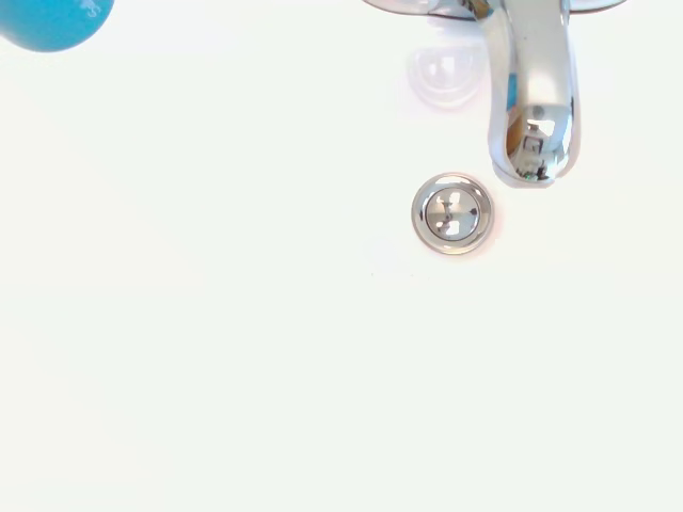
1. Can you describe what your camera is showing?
It shows a bright white sink from above, with a shiny faucet, a round metal drain and part of a rounded blue object in the top left corner.
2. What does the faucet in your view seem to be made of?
It seems to be made of shiny, chrome-like metal.
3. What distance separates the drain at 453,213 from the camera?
Depth: 0.517 metres.
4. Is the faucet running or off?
It looks off.
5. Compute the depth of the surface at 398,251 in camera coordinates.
0.526 metres from the camera.
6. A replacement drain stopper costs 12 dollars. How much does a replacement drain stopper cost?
12 dollars
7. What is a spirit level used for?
It is used to check whether a surface is perfectly horizontal or vertical.
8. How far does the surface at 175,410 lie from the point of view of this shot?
It's roughly 0.527 metres from the lens.
